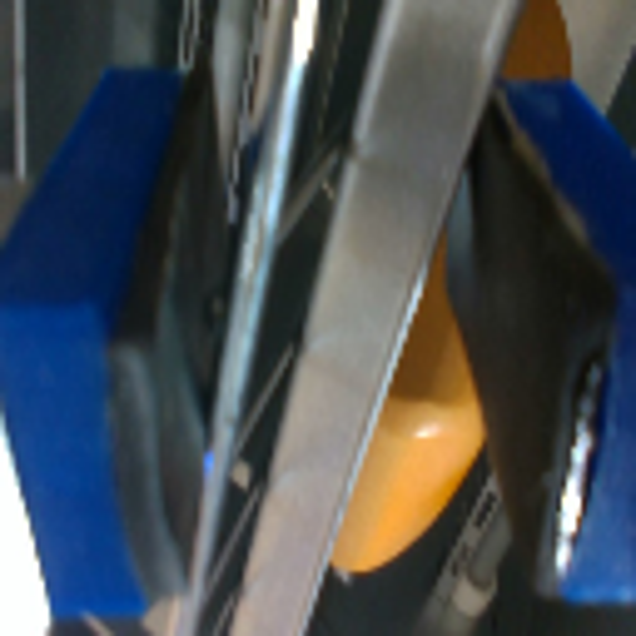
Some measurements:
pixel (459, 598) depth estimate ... 24.6 cm
